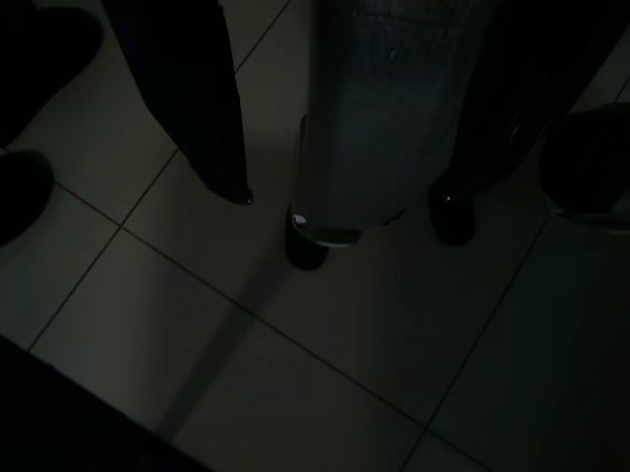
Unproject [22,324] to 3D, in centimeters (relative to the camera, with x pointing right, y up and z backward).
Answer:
(-47.1, -13.1, -62.0)

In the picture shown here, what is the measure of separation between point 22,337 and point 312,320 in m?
0.47

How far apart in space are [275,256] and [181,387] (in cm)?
25.7

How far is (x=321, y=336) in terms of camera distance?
2.063ft

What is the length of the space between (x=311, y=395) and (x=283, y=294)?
0.17 metres

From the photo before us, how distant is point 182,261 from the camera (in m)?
0.63

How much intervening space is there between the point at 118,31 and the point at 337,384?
2.040ft

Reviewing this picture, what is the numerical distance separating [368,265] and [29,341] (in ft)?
1.83

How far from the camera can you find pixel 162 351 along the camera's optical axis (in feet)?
2.04

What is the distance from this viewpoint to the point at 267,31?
661 mm

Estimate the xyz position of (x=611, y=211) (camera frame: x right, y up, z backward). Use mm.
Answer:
(265, 28, -346)

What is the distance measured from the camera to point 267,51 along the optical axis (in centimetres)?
65.4

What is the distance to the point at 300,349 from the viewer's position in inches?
24.62

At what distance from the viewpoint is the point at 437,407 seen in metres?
0.64

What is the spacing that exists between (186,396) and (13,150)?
0.50 metres

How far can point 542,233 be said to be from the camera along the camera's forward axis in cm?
64.7

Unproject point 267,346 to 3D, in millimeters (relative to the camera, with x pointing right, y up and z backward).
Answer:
(-77, -166, -625)

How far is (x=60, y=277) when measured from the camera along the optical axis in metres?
0.62
